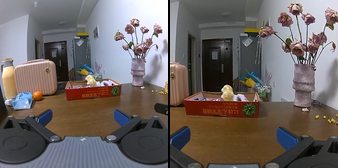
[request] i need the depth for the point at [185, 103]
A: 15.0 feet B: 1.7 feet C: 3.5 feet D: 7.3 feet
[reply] B
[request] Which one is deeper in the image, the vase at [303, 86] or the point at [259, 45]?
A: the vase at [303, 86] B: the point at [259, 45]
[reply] B
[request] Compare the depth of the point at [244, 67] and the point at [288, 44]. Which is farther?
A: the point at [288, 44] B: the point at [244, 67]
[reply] B
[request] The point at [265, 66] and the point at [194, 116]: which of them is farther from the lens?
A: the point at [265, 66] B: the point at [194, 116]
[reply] A
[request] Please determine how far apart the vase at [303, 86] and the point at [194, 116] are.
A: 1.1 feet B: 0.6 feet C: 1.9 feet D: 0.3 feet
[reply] C
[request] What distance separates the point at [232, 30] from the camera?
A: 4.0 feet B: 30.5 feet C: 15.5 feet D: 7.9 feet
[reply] C
